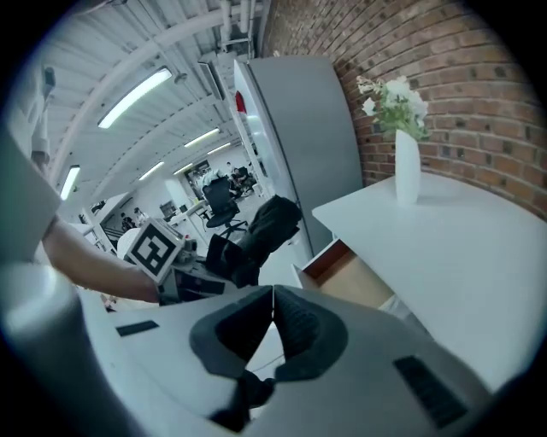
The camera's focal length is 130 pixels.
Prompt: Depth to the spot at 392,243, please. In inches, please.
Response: Its depth is about 8.3 inches.

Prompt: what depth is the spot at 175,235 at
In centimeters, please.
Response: I'd estimate 15.4 centimeters.

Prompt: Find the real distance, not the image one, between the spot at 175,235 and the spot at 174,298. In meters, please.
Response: approx 0.088 meters

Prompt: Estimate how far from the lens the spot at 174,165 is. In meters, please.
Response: Somewhere near 3.441 meters.

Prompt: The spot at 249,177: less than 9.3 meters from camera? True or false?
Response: true

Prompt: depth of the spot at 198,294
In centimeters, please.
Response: I'd say 15.6 centimeters.

